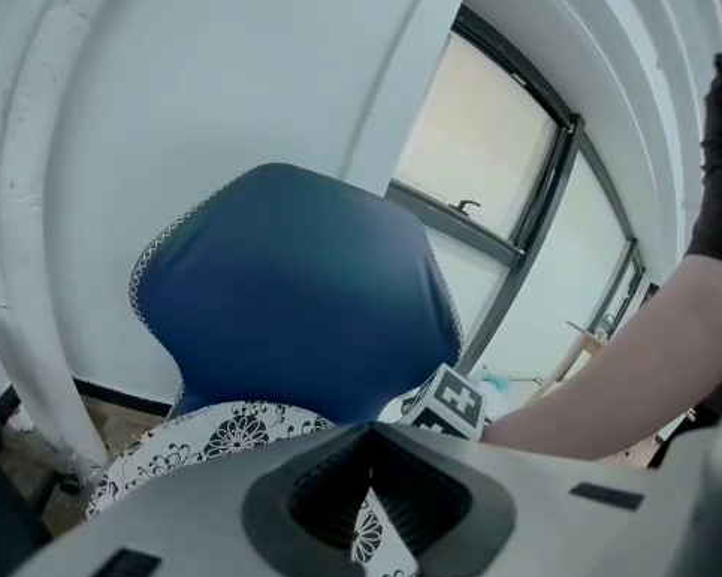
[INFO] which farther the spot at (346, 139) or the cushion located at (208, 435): The spot at (346, 139).
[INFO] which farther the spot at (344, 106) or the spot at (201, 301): The spot at (344, 106).
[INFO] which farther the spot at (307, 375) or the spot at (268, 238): The spot at (307, 375).
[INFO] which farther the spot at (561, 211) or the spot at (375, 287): The spot at (561, 211).
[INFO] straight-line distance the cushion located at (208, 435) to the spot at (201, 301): 0.191 metres.
